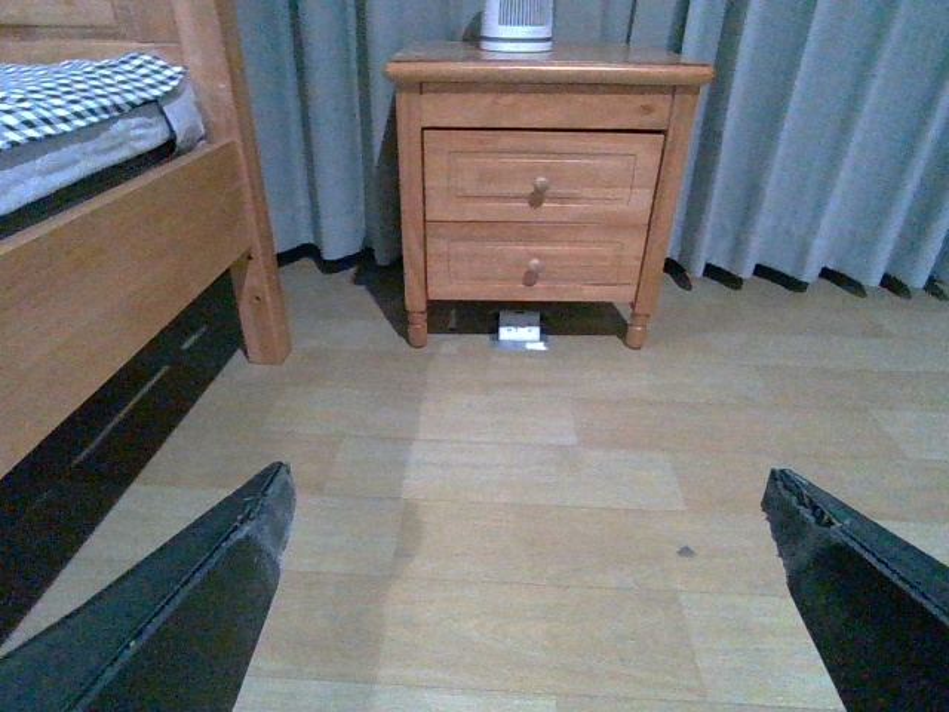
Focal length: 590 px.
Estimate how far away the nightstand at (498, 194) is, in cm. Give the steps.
Real span ≈ 43.7 cm
Opposite edges: (401, 194), (677, 196)
Span in pixels = √((677 - 401)² + (196 - 194)²) = 276 px
Depth = focal length · real span / span in pixels = 590 · 43.7 / 276 = 93.4 cm
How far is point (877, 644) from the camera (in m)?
0.077
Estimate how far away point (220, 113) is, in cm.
80.9
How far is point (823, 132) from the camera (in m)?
1.154
